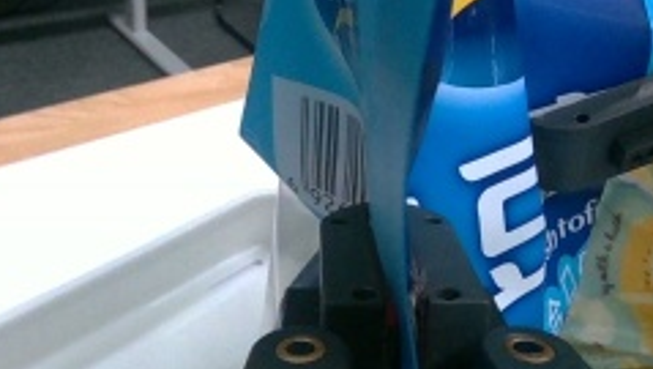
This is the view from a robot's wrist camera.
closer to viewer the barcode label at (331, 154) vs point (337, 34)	Point (337, 34)
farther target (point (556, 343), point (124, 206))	Point (124, 206)
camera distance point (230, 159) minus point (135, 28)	-141.0 centimetres
